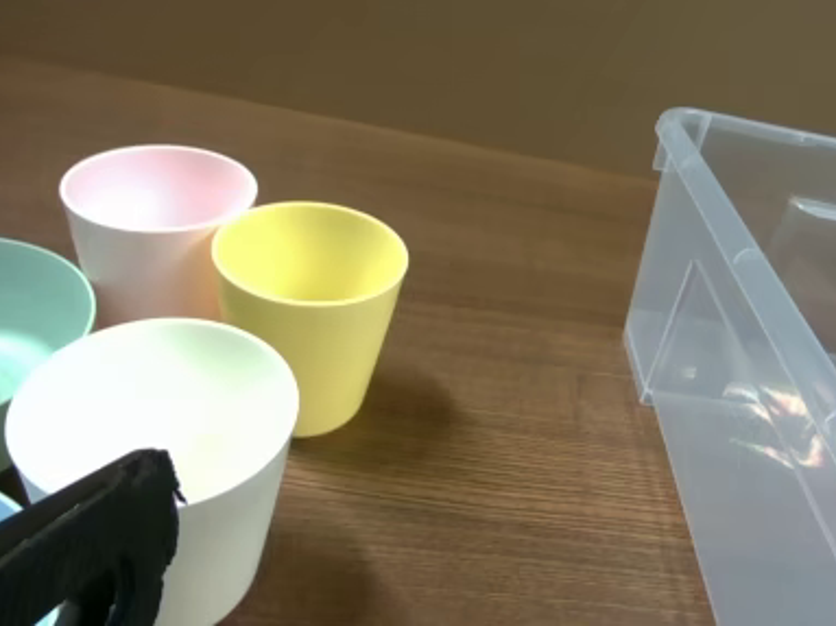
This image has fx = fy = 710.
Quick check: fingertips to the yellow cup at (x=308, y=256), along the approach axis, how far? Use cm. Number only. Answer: 21.6
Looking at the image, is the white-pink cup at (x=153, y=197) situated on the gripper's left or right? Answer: left
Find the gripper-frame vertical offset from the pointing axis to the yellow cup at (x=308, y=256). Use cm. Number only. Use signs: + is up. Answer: -7.9
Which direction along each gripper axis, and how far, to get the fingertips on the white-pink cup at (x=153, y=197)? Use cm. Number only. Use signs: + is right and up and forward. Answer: -16.6, -5.3, 22.3
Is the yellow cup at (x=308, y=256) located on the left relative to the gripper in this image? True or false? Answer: True.
